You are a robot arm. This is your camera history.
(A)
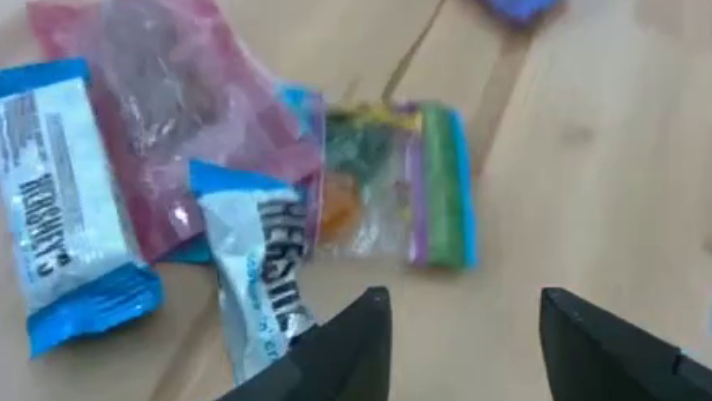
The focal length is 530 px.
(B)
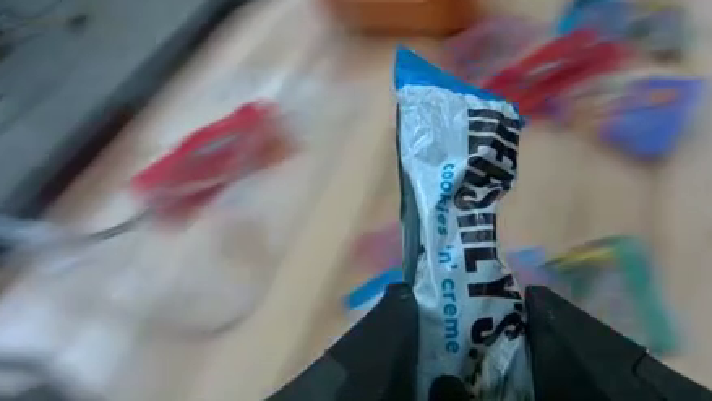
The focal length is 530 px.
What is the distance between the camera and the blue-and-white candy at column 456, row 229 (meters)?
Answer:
approximately 0.095 metres
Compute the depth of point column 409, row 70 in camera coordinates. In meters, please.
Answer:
approximately 0.113 metres
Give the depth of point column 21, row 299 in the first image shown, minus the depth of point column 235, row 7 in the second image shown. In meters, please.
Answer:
-0.400 metres
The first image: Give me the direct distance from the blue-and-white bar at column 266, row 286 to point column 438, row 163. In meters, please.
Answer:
approximately 0.078 metres
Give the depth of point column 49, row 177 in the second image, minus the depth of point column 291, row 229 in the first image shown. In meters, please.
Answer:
0.262 metres
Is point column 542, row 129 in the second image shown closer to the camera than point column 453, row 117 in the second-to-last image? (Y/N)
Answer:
N
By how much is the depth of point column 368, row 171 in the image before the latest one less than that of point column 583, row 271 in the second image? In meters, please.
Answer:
0.089 metres
